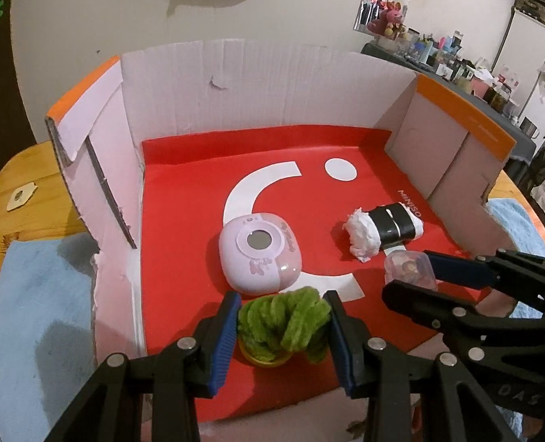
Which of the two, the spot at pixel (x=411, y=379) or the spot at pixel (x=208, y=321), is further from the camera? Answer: spot at pixel (x=208, y=321)
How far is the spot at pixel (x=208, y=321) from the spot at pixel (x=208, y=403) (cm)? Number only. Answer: 4.7
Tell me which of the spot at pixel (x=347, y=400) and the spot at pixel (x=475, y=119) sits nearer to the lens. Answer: spot at pixel (x=347, y=400)
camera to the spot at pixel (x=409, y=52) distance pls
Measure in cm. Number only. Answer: 84.2
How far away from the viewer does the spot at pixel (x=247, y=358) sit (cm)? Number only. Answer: 10.0
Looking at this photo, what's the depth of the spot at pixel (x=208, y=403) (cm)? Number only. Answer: 9.2
